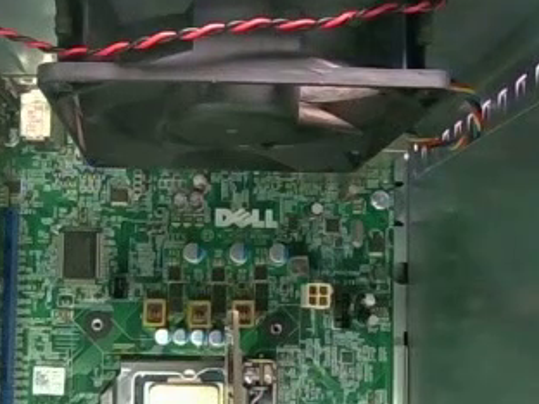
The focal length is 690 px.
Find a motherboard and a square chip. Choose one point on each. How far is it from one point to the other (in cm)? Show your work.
Motherboard: pixel (26, 401), depth ≈ 28.7 cm
Square chip: pixel (80, 242), depth ≈ 28.9 cm
Gap across the image ≈ 7.0 cm
Depth gap = 28.9 − 28.7 = 0.2 cm
Straight-line distance = √(gap across the image² + depth gap²) = √(7.0² + 0.2²) = 7.0 cm
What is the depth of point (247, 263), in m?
0.291
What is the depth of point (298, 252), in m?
0.292
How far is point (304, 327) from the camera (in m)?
0.291
